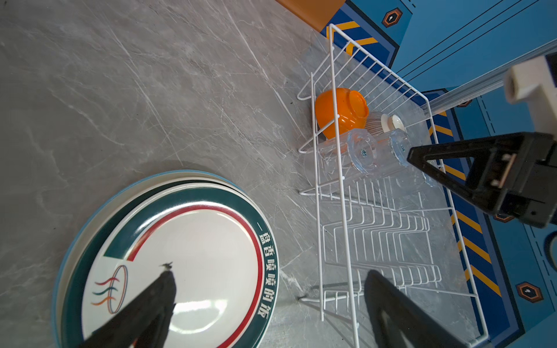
(1) depth of the surface at (440, 313)
A. 0.48 meters B. 2.22 meters C. 1.03 meters
Solution: A.
(2) What's the spatial distance between the surface at (55, 55) and the surface at (79, 60)?
A. 0.02 meters B. 0.04 meters
Solution: A.
(3) How much farther away does the surface at (392, 188) sit than the surface at (55, 55)?
A. 0.29 meters B. 0.18 meters
Solution: A.
(4) Depth estimate for the surface at (434, 241), please.
A. 0.28 meters B. 0.55 meters C. 1.07 meters
Solution: B.
